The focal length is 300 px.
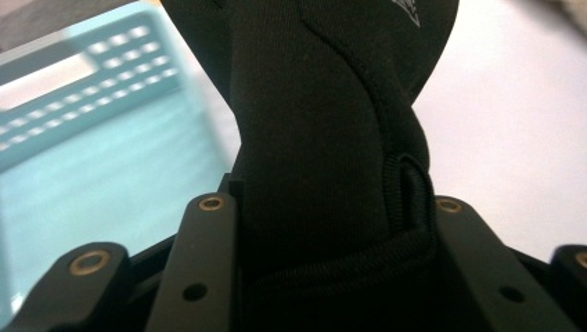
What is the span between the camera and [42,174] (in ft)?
0.824

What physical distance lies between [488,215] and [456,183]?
33 millimetres

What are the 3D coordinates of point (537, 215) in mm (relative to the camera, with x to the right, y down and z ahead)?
(188, 38, 229)

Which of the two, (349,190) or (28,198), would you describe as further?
(28,198)

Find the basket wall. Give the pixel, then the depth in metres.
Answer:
(83, 118), 0.255 metres

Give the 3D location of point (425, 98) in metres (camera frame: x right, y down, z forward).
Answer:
(0.115, -0.059, 0.260)

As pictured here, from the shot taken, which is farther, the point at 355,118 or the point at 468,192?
the point at 468,192

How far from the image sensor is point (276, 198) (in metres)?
0.071

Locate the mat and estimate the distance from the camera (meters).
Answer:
(511,130), 0.248 meters

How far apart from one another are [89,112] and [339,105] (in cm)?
26.1

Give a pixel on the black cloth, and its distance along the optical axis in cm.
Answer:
[312, 139], 7.0 cm

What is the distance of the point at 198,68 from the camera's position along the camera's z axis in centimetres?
28.0

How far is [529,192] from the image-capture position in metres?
0.234

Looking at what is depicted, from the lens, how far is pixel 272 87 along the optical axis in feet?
0.235

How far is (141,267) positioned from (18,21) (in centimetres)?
37.0

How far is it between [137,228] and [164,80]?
0.414ft

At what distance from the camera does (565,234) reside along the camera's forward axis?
224mm

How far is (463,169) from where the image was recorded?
24.1cm

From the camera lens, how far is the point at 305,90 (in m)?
0.071
